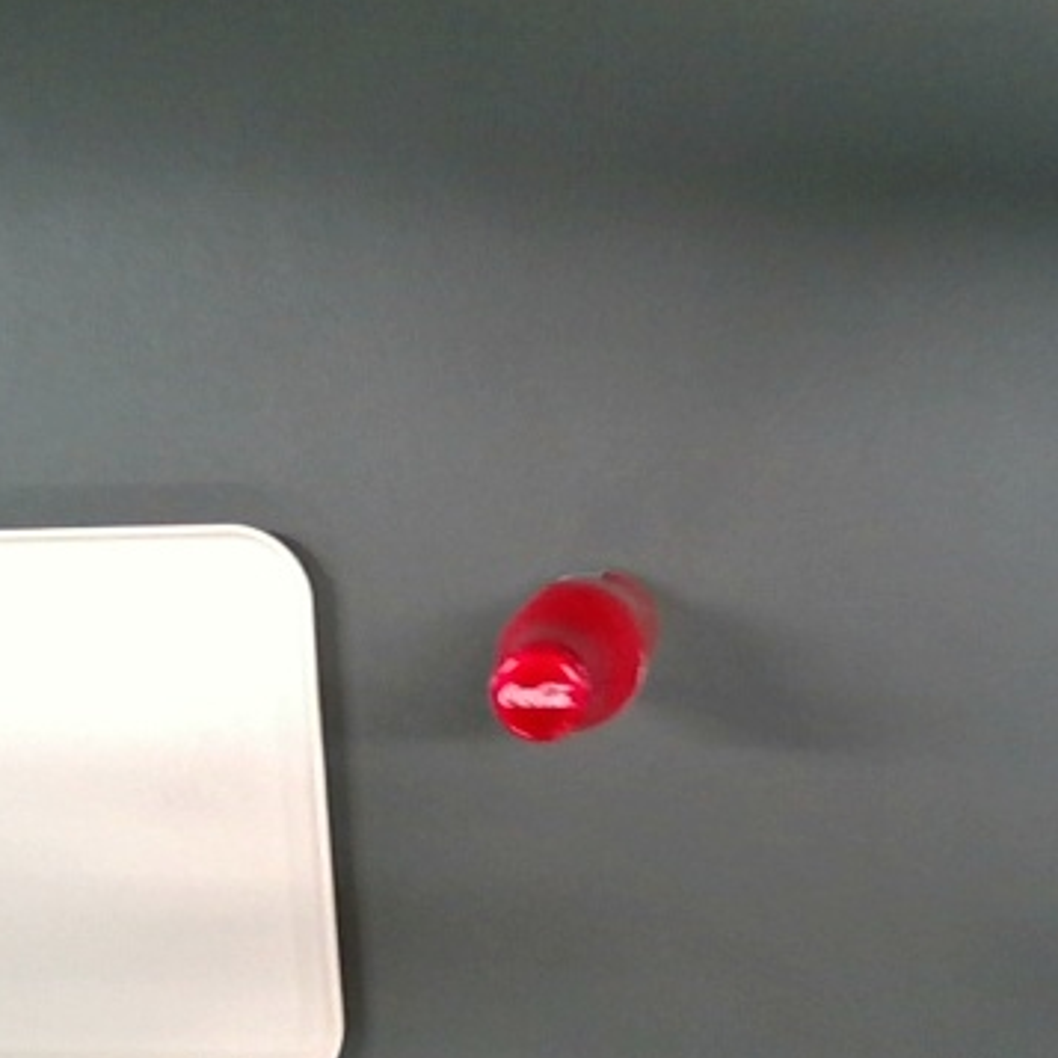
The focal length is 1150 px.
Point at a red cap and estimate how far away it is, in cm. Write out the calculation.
Location: (537, 683)
Edges: (490, 691), (591, 691)
Apparent size = 591 - 490 = 101 px
Physical size ≈ 3.1 cm
Depth = focal length * physical size / apparent size = 1150 * 3.1 / 101 = 35.3 cm
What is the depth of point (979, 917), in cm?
52.1
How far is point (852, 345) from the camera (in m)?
0.484
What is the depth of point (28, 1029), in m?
0.541
